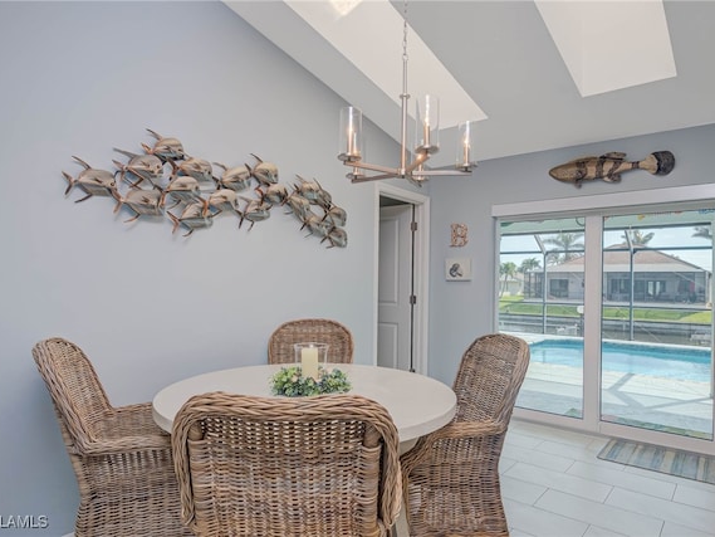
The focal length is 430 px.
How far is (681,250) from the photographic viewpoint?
126 inches

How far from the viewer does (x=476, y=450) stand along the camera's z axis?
169cm

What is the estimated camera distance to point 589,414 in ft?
11.6

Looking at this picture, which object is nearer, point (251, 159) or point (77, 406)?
point (77, 406)

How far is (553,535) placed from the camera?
84.0 inches

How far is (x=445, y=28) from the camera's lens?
8.26 feet

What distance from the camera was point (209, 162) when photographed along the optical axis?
98.4 inches

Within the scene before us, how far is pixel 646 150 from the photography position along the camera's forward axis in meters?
3.13

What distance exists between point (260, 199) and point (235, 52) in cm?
91

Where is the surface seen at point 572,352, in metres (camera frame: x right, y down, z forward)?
(1.87, 0.73, 3.72)

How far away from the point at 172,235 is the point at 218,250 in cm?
29

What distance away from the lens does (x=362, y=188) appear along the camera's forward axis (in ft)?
11.7

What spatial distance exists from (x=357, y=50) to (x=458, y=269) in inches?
83.5

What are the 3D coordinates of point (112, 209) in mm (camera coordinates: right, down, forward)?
(-1201, -290, 2122)

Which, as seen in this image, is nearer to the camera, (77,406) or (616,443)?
(77,406)

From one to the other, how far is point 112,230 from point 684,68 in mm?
3259

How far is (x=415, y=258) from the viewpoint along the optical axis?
434 cm

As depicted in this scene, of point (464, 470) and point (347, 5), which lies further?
point (347, 5)

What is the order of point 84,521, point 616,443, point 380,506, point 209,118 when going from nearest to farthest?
point 380,506 < point 84,521 < point 209,118 < point 616,443

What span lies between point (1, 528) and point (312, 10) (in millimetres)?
3063

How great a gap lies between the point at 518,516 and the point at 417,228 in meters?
2.67

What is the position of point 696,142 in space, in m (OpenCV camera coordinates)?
(2.35, -0.87, 2.94)

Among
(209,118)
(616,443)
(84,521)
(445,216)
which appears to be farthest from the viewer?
(445,216)
